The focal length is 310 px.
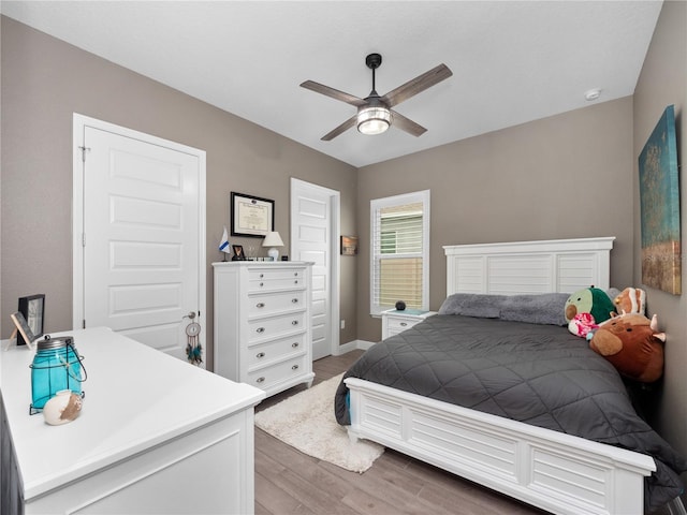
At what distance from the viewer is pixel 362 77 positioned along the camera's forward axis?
245 centimetres

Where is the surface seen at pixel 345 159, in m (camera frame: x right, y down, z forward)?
(0.02, -1.37, 4.39)

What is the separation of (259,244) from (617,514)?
308cm

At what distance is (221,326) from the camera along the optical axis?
274 centimetres

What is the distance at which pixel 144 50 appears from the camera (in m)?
2.18

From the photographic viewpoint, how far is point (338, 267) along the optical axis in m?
4.32

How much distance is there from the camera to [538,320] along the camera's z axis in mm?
2719

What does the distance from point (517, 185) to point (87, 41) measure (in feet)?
12.6

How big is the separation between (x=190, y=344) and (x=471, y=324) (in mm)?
2408

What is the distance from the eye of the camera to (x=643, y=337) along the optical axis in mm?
1733

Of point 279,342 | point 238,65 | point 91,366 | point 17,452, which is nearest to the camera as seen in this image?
point 17,452

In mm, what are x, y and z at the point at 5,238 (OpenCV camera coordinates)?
(-1981, -110, 1844)

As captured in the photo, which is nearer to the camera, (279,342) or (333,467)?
(333,467)

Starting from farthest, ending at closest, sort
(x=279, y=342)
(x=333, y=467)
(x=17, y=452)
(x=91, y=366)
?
(x=279, y=342) → (x=333, y=467) → (x=91, y=366) → (x=17, y=452)

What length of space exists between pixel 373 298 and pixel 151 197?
3030 millimetres

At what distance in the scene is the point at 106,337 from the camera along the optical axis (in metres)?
1.65

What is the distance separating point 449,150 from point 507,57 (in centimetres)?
159

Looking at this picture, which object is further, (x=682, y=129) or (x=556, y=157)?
(x=556, y=157)

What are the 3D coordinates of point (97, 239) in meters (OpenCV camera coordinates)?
(-1.72, -0.12, 2.19)

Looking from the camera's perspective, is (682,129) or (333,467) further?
(333,467)

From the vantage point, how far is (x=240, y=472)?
2.92 feet

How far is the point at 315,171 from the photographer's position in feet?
13.0

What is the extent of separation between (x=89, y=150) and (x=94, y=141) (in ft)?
0.27
